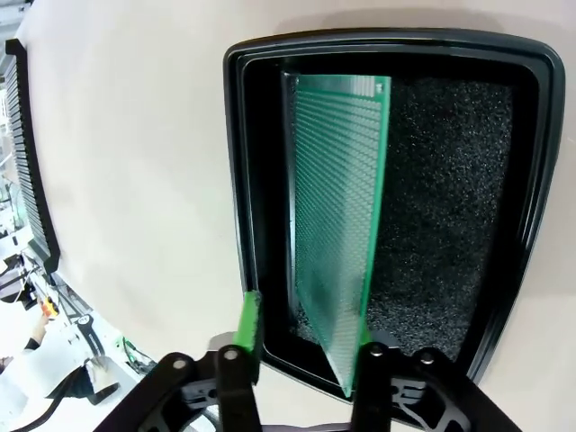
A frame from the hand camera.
How far is the black tray near [244, 162] from where the picture was taken? Measure in centimeters. No need to be exact. Digits only. 15
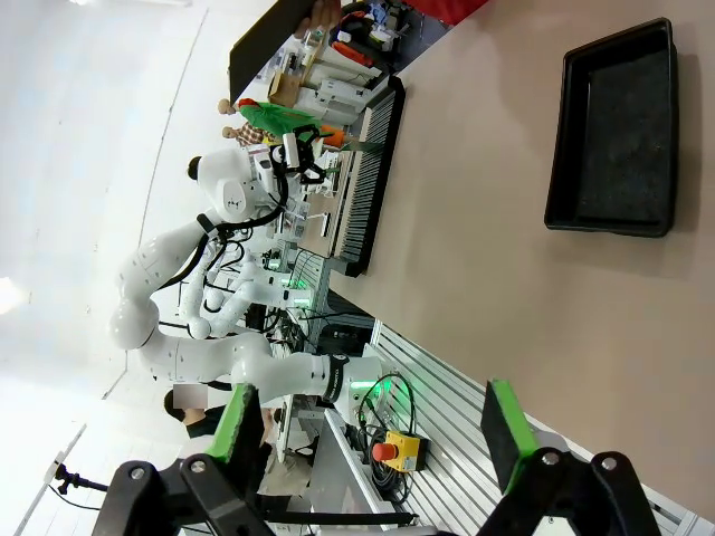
How far is the tray near [615, 134] from where the picture was taken? Measure in centimeters. No need to be exact. Digits only. 29
